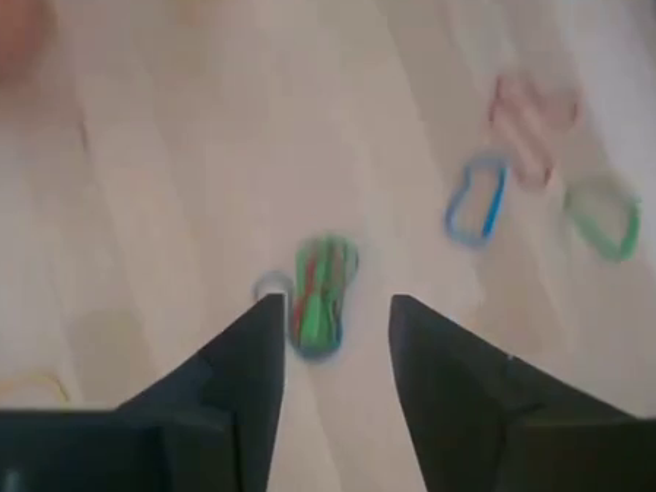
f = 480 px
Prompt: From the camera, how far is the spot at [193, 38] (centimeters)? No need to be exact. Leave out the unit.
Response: 34

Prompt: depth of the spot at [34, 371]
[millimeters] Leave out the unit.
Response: 290

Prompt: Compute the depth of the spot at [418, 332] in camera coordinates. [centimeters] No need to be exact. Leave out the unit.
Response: 9

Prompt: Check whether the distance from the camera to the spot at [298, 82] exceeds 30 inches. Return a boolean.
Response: False

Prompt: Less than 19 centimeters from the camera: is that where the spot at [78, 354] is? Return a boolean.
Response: False

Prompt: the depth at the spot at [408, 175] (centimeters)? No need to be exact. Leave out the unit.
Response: 36

